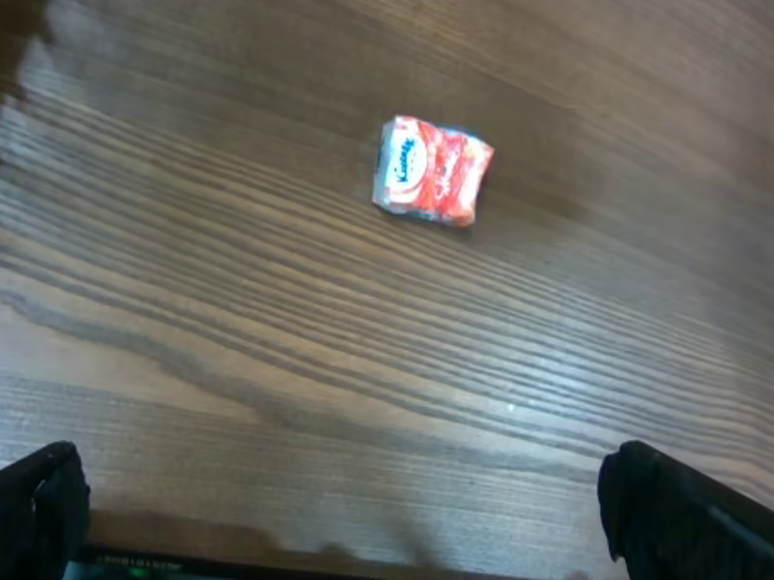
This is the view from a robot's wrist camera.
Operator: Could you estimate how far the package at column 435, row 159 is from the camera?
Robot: about 0.335 meters
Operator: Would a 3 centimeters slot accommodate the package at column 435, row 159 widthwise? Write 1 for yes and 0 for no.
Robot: 0
